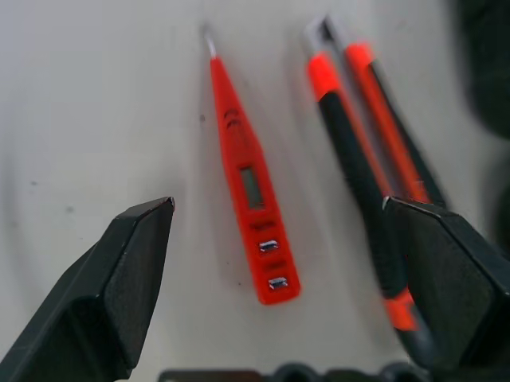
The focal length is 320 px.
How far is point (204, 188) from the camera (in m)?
0.131
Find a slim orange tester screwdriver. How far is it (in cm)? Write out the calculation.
Pixel: (253, 199)
Opposite edges: (205, 26), (282, 302)
Size in the image = sqrt((282 - 205)^2 + (302 - 26)^2) = 287 px
Real size: about 12.3 cm
Depth = focal length * real size / size in the image = 320 * 12.3 / 287 = 13.7 cm
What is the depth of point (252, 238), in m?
0.124
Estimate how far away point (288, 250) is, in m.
0.124
